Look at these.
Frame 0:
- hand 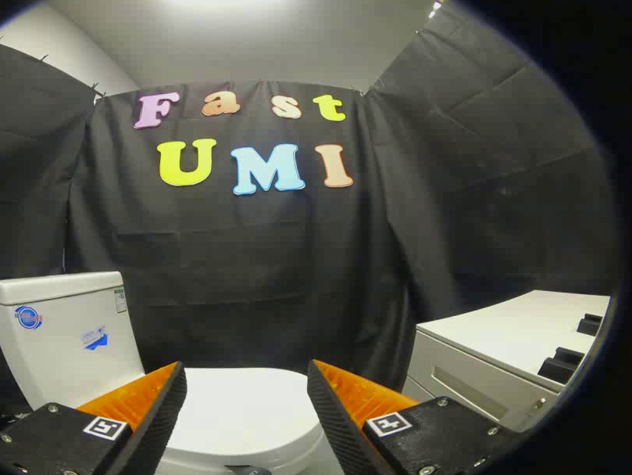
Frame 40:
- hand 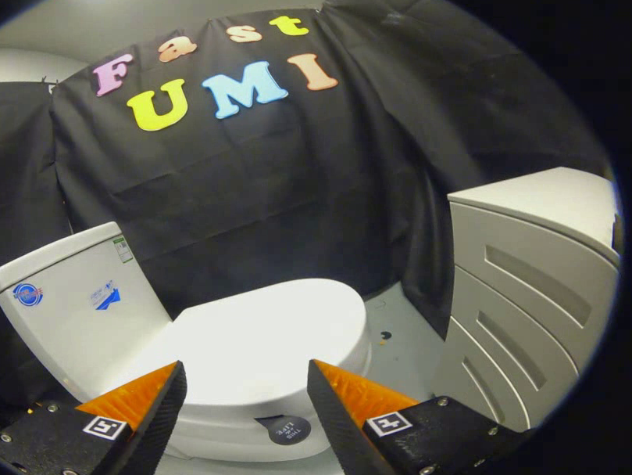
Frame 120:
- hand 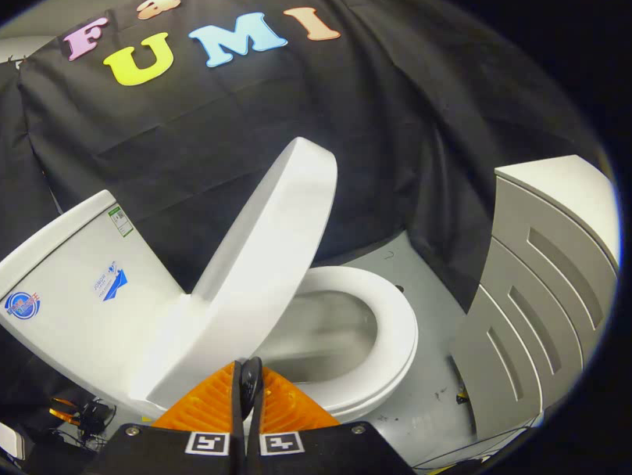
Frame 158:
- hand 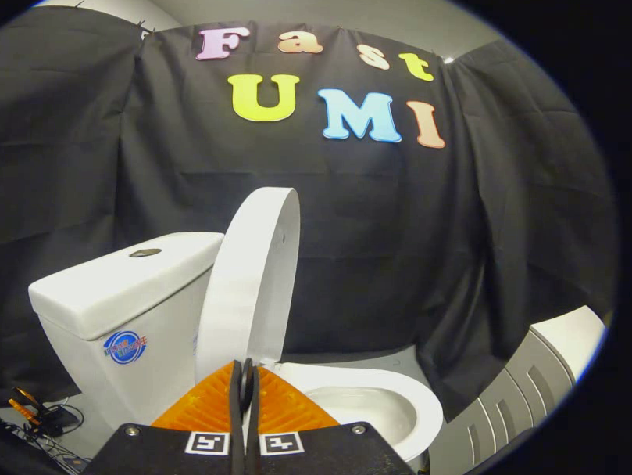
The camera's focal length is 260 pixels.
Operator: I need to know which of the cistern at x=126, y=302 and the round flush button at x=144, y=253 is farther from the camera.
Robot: My answer is the round flush button.
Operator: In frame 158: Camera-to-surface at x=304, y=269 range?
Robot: 107 centimetres.
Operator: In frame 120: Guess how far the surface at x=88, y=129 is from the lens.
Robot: Depth: 68 centimetres.
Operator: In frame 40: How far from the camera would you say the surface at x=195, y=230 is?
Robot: Roughly 105 centimetres.
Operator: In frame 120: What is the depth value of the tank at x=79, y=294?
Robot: Maybe 25 centimetres.
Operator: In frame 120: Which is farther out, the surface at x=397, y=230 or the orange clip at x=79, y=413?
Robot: The more distant is the surface at x=397, y=230.
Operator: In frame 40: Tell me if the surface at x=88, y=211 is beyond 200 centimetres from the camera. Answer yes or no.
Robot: no
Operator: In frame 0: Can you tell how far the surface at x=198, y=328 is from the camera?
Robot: Estimated at 101 centimetres.
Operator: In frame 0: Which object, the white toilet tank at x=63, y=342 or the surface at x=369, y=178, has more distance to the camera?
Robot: I think the surface at x=369, y=178.
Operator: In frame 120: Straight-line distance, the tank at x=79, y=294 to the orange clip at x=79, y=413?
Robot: Approximately 88 centimetres.
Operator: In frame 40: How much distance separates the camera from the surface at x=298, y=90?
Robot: It's 107 centimetres away.
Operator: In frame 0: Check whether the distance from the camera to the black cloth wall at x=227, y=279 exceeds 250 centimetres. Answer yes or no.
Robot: no
